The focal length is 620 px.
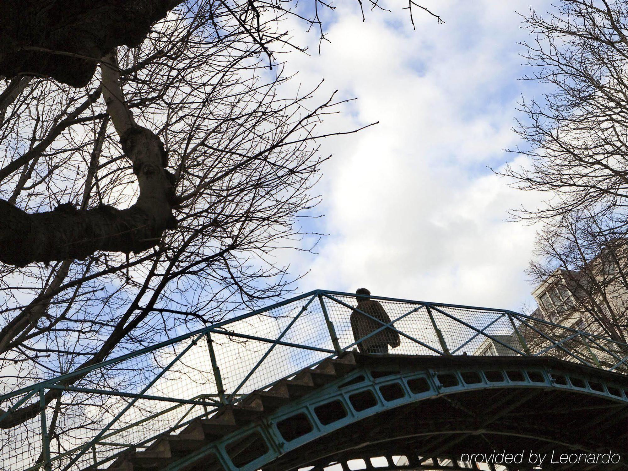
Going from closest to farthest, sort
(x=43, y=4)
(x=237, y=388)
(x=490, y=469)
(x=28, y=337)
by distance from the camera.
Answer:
1. (x=43, y=4)
2. (x=237, y=388)
3. (x=28, y=337)
4. (x=490, y=469)

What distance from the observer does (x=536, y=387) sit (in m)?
13.4

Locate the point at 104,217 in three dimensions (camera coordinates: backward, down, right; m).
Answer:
(-6.21, -0.18, -2.08)

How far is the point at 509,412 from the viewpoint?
15.3m

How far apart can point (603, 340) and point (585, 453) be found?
420 centimetres

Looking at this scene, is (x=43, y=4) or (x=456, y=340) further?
(x=456, y=340)

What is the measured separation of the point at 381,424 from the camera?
44.2 ft

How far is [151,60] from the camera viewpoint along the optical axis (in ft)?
31.7

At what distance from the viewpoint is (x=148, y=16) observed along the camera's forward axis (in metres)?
6.43

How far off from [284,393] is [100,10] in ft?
18.9

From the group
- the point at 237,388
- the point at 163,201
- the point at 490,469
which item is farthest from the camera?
the point at 490,469

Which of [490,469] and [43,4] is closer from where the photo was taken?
[43,4]

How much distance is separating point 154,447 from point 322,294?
3.39 m

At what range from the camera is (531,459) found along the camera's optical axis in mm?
18250

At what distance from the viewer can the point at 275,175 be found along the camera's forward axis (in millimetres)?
9164

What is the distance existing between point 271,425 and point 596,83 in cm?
1432

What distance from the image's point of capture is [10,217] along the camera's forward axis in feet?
17.3

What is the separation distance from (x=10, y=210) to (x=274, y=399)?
4.85m

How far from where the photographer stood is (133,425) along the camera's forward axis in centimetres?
731

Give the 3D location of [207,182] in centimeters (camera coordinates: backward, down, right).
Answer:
(-863, -73, -147)

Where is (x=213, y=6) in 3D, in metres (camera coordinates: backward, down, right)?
(-9.26, -3.40, -1.49)

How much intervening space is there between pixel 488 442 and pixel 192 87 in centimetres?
1277

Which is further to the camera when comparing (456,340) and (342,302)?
(456,340)
